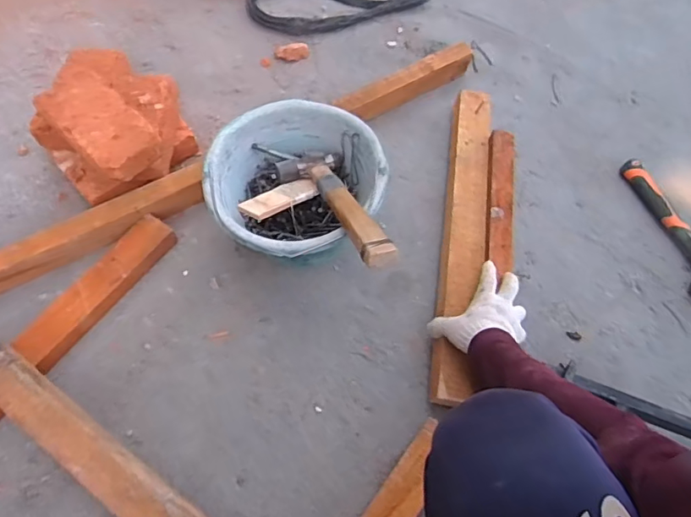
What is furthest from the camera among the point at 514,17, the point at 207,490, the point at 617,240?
the point at 514,17

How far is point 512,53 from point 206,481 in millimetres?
1012

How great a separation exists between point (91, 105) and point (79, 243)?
220 mm

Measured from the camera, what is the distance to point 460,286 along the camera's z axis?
799 millimetres

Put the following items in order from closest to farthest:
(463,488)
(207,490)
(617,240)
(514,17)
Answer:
(463,488), (207,490), (617,240), (514,17)

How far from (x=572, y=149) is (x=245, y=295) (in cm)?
67.5

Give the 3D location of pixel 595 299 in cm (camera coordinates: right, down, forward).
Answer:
(41.9, 6.8, 85.2)

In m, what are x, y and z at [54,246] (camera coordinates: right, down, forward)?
(-0.456, -0.020, 0.830)

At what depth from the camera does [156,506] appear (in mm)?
651

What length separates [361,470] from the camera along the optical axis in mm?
739

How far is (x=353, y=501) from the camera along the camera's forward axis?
72.2 cm

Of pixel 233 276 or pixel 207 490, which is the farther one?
pixel 233 276

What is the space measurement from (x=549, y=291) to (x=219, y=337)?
1.783 feet

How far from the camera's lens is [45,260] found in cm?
83.5

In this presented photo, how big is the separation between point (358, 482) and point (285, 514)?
0.107 m

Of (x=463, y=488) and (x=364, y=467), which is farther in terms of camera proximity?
(x=364, y=467)

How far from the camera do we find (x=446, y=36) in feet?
3.755

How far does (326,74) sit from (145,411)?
718mm

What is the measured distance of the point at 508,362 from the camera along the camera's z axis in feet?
2.072

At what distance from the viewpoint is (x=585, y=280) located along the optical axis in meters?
0.866

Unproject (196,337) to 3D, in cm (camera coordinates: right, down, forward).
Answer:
(-23.2, 12.3, 82.3)

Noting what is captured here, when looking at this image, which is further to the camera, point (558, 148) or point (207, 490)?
point (558, 148)

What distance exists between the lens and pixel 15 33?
1.104 m
